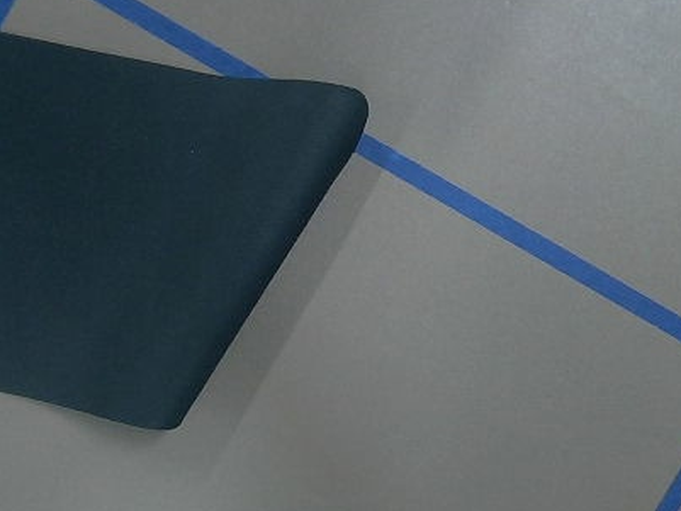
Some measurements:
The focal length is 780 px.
what is distance of the spot at pixel (153, 498) to the camera
Roughly is fine. Answer in a sentence.
=> I'd estimate 37 centimeters.
Tell me the distance from the camera to the spot at pixel (447, 129). Roughly is fine. Tell me briefly.
=> Depth: 37 centimeters.
Report the depth value at the spot at pixel (603, 449). Roughly is fine. Answer in a sentence.
=> I'd say 38 centimeters.
